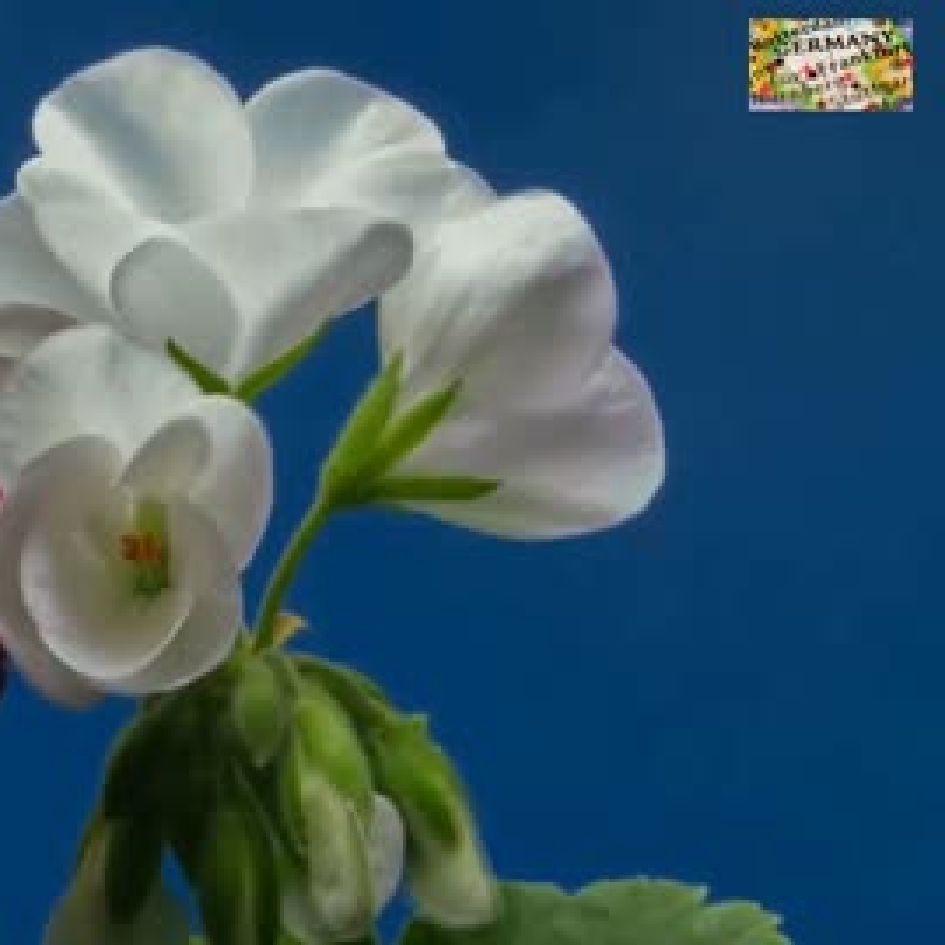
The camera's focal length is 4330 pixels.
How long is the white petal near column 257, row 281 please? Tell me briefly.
21 mm, roughly.
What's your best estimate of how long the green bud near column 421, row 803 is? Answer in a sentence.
That's around 21 mm.
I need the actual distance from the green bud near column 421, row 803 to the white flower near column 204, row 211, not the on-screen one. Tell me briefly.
Approximately 47 mm.
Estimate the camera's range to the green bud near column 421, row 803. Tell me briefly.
Roughly 311 mm from the viewpoint.
